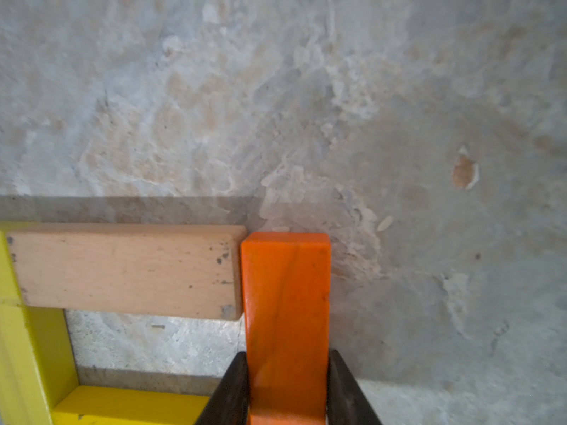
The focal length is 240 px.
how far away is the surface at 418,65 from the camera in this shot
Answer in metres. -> 0.076 metres
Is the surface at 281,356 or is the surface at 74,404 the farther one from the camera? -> the surface at 74,404
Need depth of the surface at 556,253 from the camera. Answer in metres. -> 0.079 metres
